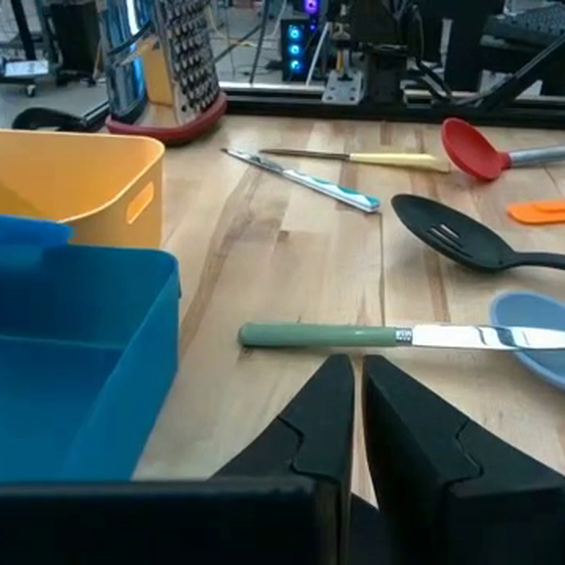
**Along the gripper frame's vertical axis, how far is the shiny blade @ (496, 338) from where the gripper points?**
2.5 inches down

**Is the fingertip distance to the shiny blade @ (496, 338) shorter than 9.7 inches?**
Yes

